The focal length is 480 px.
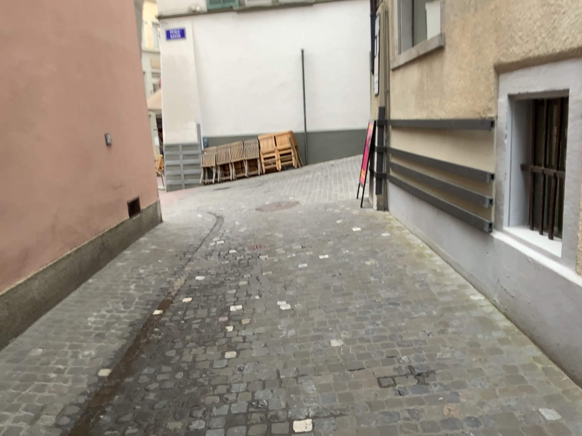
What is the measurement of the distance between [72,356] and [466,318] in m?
2.76

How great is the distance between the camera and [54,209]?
4156 millimetres

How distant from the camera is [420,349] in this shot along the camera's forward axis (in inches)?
121

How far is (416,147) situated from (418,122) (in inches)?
10.0

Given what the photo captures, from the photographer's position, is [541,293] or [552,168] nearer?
[541,293]

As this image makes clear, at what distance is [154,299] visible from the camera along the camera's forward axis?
4.40 metres

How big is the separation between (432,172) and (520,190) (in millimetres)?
1366

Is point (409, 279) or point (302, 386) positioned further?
point (409, 279)

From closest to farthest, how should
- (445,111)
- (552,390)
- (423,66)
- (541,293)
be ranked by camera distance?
(552,390) → (541,293) → (445,111) → (423,66)

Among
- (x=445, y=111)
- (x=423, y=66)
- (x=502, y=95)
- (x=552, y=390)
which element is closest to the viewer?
(x=552, y=390)

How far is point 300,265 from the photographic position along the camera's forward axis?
4781mm

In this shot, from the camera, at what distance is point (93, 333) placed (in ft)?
12.4

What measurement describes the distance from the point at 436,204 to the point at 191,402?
2894 mm

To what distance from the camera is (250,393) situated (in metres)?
2.75

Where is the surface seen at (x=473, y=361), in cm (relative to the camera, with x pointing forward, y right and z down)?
(284, 110, 84)

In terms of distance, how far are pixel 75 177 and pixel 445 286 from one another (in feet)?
11.5

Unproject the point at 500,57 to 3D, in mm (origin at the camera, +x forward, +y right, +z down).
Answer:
(3096, 1377, -1040)

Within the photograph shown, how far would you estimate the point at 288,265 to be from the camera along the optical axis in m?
4.81

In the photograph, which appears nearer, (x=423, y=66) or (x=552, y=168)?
(x=552, y=168)

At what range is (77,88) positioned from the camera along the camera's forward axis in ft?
15.5

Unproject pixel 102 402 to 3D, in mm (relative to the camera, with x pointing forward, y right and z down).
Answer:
(2805, -1071, 1072)

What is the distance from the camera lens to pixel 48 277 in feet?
13.1

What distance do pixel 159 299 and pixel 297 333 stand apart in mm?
1574
